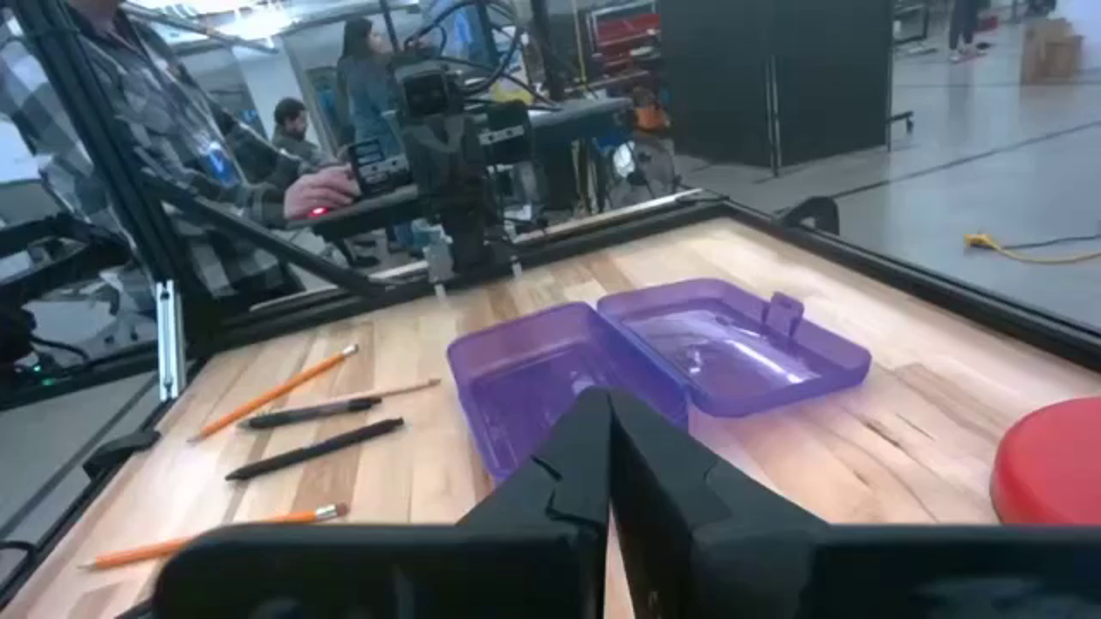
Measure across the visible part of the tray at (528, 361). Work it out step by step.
True size ≈ 15.5 cm
Opposite edges: (465, 411), (652, 358)
Apparent size = √((652 - 465)² + (411 - 358)²) = 194 px
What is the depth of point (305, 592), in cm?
3.6
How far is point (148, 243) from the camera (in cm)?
66.2
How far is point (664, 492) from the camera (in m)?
0.07
